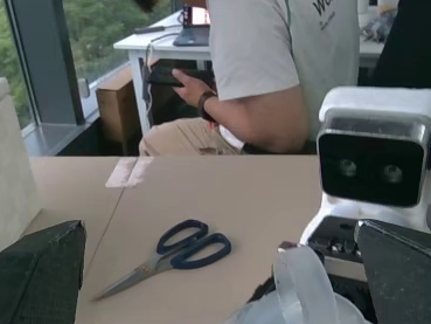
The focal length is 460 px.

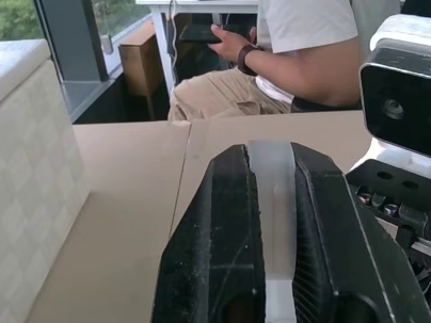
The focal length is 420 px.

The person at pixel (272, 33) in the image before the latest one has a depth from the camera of 85.8cm.
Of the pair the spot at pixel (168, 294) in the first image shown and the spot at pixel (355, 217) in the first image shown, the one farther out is the spot at pixel (168, 294) in the first image shown.
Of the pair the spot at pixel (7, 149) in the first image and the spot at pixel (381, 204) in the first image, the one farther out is the spot at pixel (7, 149) in the first image.
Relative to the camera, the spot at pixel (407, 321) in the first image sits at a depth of 8.1cm.
